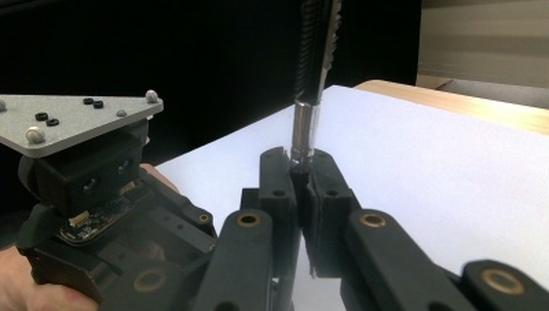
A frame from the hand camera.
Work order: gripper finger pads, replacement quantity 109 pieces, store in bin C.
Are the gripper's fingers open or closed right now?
They are closed around a slender object.

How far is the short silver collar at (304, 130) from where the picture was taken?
The scene depth at the short silver collar at (304, 130) is 79 millimetres.

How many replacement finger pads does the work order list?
109 pieces

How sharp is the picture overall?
It is somewhat soft and grainy, with the nearest gripper parts looking blurry.

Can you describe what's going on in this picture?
Black gripper fingers hold a slender, upright object with a shiny metal section and a dark, ridged upper part. To the left, a hand is next to another dark mechanical device topped with a light grey plate carrying small round balls. Behind them are a white surface with a wooden edge and a large black area.

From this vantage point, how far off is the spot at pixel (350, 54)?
In camera coordinates, the spot at pixel (350, 54) has a depth of 1550 millimetres.

